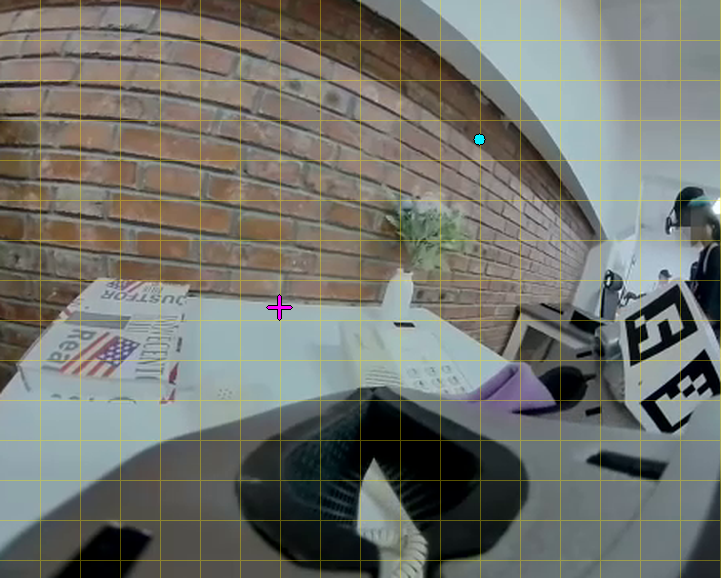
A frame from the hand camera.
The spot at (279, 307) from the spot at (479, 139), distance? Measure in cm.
My estimate is 75.8 cm.
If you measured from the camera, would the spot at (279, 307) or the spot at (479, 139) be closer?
The spot at (279, 307).
